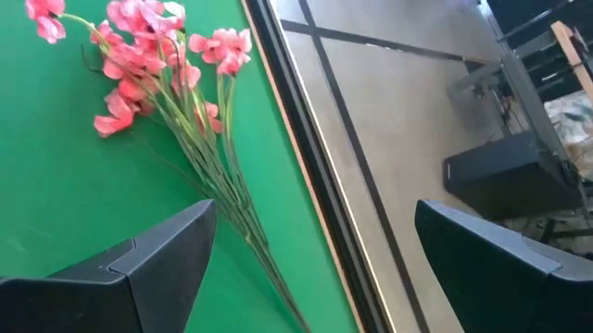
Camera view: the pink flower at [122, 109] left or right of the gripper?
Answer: left
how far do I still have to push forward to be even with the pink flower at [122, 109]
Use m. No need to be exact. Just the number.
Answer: 0.12
